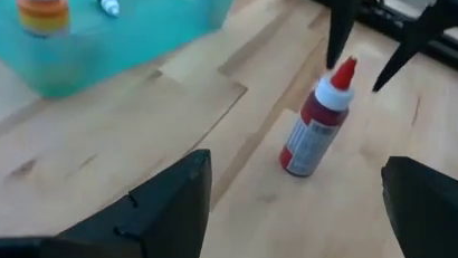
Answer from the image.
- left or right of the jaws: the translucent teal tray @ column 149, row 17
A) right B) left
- B)
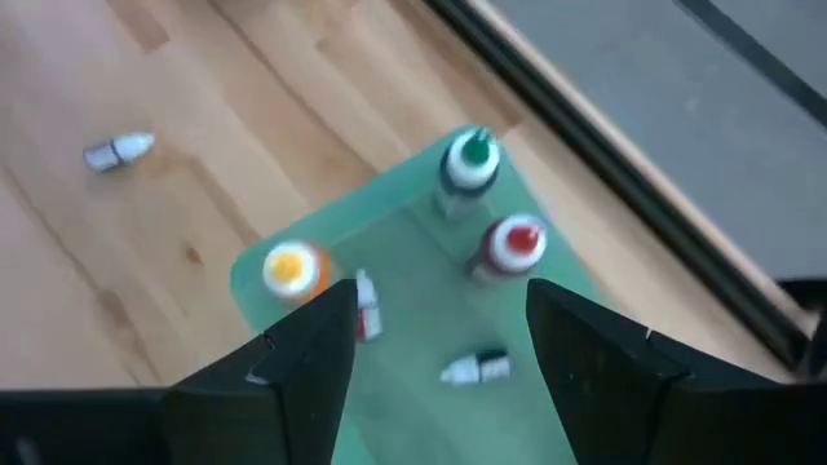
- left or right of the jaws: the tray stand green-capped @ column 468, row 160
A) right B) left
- A)
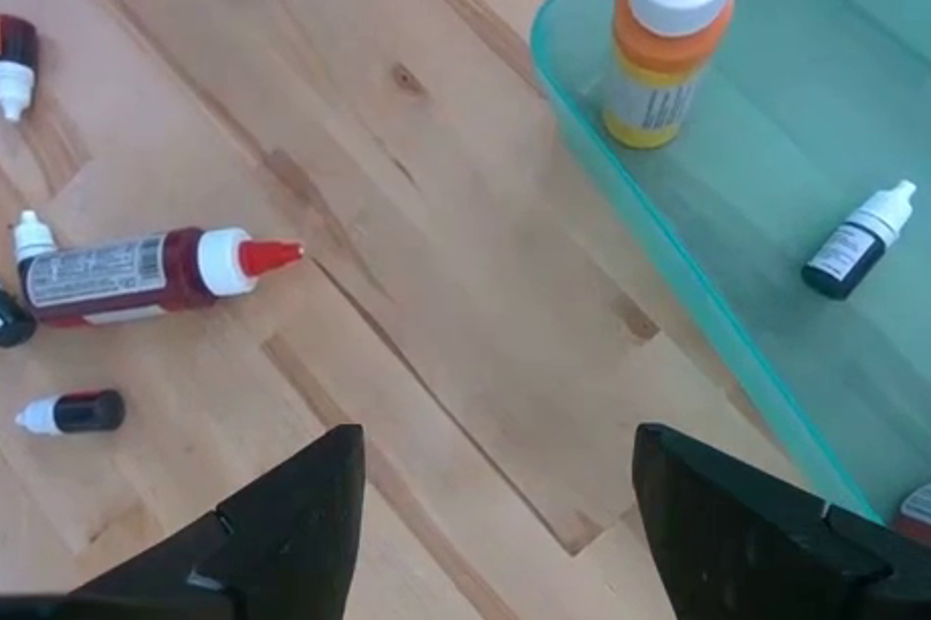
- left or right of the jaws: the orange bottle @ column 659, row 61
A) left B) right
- B)
